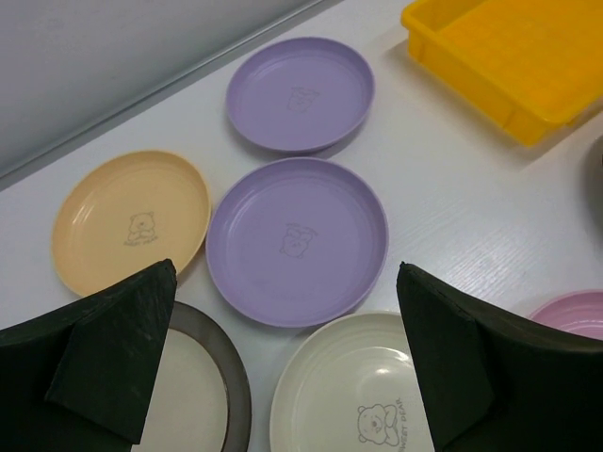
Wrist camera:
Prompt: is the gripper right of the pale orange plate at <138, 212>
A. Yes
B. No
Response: A. Yes

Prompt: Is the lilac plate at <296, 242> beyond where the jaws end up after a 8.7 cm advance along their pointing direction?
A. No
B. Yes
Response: B. Yes

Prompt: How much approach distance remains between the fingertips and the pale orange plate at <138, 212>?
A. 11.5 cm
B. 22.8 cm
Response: B. 22.8 cm

